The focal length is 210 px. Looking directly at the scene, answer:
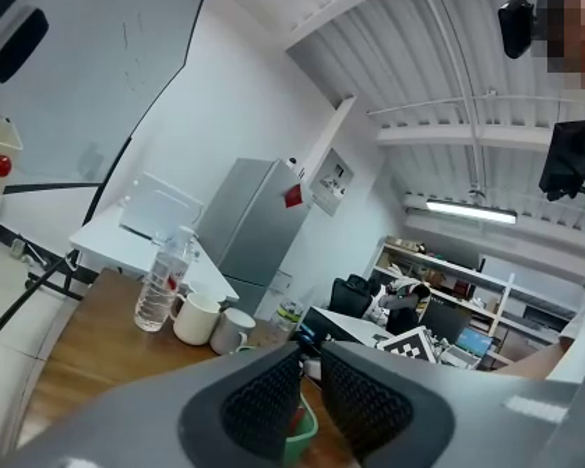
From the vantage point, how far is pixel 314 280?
2.603m

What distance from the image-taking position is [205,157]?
1.727 m

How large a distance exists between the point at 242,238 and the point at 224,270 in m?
0.242

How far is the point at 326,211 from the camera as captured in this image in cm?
245.9

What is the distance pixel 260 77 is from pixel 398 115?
172.5 cm

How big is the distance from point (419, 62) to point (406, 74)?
0.214 m

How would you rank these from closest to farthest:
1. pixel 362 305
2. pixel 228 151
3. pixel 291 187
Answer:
pixel 291 187 < pixel 228 151 < pixel 362 305

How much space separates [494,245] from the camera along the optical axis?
8.485ft

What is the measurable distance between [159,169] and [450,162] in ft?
11.059

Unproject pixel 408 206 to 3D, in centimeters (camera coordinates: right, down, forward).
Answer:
(215.1, -54.0, 359.5)

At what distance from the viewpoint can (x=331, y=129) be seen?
2.329 m

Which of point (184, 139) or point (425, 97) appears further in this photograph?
point (425, 97)

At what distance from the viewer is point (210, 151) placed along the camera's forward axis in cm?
173.7

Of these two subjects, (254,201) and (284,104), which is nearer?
(254,201)

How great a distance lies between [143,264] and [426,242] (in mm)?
4458

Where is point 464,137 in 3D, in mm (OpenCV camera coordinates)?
(1831, -1070, 1771)

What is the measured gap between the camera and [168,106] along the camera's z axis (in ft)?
4.799

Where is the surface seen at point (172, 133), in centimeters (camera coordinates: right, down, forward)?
(-98.9, -83.2, 153.5)

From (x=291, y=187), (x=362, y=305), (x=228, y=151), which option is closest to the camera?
(x=291, y=187)

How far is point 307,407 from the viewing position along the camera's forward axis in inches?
10.54

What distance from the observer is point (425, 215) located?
3564mm

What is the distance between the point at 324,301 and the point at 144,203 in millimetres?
2511

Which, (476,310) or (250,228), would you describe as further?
(476,310)
